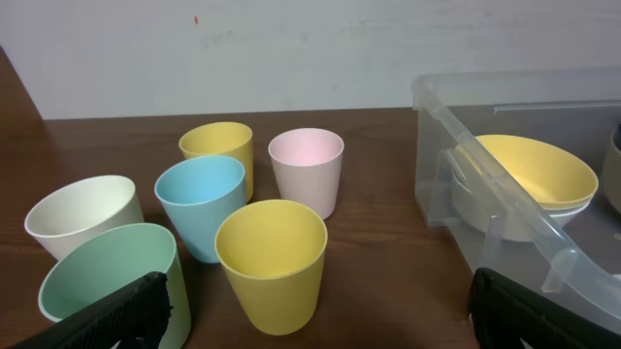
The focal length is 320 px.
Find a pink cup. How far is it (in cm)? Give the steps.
Location: (305, 148)
Opposite edges: (272, 166), (339, 176)
Apparent span = √((339 - 272)² + (176 - 166)²) = 68 px
Physical span ≈ 6.8 cm
Distance = focal length · physical span / apparent span = 320 · 6.8 / 68 = 32.0 cm
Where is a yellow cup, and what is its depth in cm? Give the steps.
Location: (273, 234)
Opposite edges: (252, 203), (309, 318)
Apparent span = √((309 - 252)² + (318 - 203)²) = 128 px
Physical span ≈ 9.9 cm
Distance = focal length · physical span / apparent span = 320 · 9.9 / 128 = 24.8 cm
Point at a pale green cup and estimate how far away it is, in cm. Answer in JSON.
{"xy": [132, 251], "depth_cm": 23.5}
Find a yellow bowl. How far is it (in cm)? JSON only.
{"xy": [555, 175], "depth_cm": 31.4}
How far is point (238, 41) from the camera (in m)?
0.55
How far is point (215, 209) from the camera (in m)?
0.26
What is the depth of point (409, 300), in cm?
26.5
